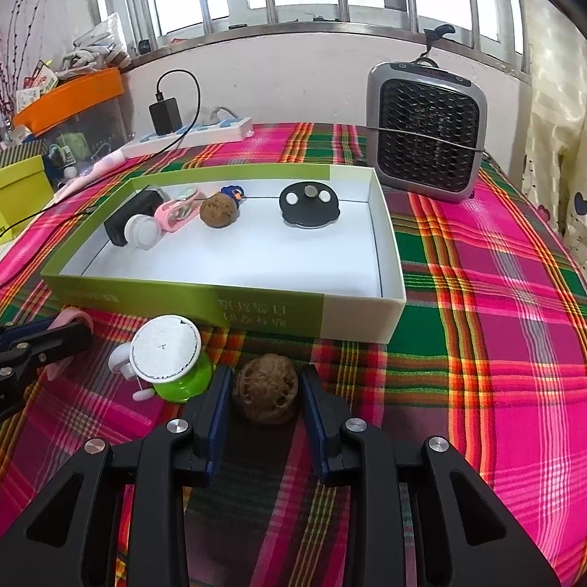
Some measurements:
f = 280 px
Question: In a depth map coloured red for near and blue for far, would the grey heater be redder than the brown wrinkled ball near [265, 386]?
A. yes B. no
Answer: B

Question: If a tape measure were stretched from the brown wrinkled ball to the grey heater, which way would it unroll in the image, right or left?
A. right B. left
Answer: A

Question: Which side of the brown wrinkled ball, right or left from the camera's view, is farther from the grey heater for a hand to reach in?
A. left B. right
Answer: A

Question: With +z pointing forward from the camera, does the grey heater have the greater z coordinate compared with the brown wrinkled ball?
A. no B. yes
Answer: B

